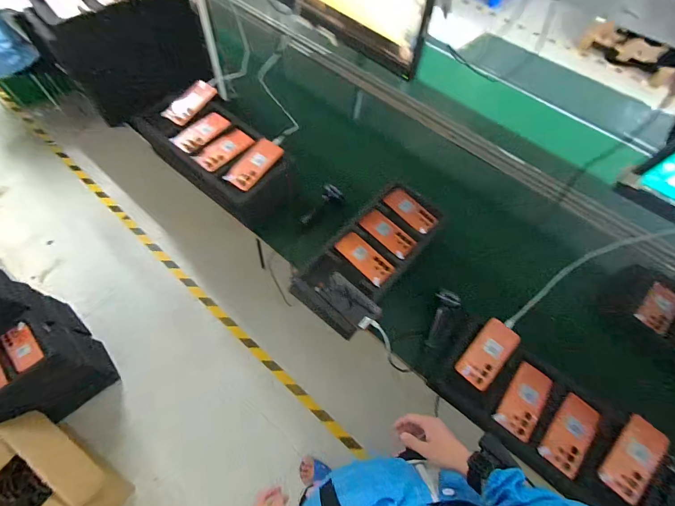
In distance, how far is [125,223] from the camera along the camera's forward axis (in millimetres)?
1865

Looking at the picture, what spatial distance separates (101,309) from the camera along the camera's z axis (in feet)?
5.61

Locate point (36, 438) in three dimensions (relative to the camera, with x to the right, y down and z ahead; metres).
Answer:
(-1.028, 0.633, 1.052)

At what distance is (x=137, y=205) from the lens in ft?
6.22

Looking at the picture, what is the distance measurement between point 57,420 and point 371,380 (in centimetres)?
131.6

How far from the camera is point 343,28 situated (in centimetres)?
71.2

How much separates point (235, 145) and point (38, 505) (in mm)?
1276

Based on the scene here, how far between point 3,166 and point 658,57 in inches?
119.78

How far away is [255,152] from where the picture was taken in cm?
91.1

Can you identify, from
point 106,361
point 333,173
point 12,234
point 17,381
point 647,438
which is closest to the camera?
point 647,438

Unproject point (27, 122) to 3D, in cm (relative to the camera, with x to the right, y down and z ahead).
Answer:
(-201.9, -85.0, 200.7)

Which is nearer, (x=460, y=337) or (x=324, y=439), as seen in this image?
(x=460, y=337)

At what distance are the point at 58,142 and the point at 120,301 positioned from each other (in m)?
1.18

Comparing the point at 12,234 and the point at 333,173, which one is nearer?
the point at 333,173

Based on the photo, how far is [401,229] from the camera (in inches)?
37.66

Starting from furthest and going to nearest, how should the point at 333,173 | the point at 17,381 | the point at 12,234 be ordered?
the point at 12,234 → the point at 17,381 → the point at 333,173

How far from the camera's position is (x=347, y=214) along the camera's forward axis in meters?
0.99

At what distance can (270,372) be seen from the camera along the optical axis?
5.080 feet

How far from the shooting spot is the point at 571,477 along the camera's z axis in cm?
63.4

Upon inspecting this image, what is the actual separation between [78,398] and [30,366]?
0.25 metres

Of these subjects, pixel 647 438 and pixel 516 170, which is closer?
pixel 647 438

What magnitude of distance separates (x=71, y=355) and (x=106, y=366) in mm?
160

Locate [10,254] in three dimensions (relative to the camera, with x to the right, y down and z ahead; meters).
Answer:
(-1.834, 0.009, 1.724)
